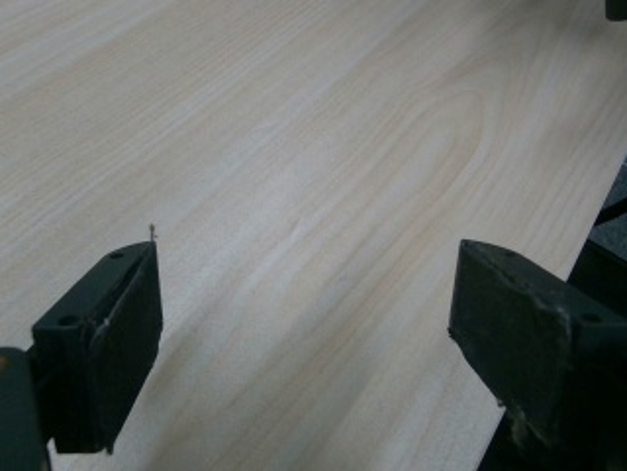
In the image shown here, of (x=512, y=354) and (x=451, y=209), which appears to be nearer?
(x=512, y=354)

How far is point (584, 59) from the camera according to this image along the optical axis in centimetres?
21.1

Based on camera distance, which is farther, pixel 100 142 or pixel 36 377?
pixel 100 142

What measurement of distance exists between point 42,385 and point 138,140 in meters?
0.106

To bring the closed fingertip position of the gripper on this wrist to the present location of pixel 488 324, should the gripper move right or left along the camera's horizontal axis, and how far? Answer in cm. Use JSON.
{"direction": "right", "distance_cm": 3.4}

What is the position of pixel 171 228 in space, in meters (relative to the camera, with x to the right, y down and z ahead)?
(-0.045, -0.002, 0.131)

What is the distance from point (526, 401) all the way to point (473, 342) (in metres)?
0.015

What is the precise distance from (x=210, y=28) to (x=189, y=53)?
1.8cm

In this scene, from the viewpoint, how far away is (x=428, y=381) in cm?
12.4

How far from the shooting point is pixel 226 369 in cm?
11.5

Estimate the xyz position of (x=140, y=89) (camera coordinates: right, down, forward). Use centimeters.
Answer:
(-6.6, -5.5, 15.5)

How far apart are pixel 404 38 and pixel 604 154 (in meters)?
0.096

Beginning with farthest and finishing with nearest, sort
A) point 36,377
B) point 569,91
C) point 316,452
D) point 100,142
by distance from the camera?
point 569,91
point 100,142
point 316,452
point 36,377

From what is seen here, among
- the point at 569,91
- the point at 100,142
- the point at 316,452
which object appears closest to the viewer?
the point at 316,452

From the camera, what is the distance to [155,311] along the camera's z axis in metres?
0.084

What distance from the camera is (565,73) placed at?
0.203 metres

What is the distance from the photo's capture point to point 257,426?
110 millimetres

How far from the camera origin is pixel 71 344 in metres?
0.057

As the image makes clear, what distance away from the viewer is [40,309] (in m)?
0.112

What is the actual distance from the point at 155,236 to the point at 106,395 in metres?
0.073

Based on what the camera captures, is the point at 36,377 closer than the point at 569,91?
Yes

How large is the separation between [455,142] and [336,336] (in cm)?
9.3

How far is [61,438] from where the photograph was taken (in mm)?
60

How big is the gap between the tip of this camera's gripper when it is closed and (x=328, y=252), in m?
0.025

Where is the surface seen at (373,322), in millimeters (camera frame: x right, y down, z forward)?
(17, 26, 129)

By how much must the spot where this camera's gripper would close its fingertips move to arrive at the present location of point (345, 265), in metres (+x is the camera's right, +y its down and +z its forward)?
(0.011, 0.002, 0.023)

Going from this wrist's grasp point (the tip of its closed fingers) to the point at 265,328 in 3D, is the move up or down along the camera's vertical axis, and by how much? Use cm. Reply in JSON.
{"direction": "down", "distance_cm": 1.9}
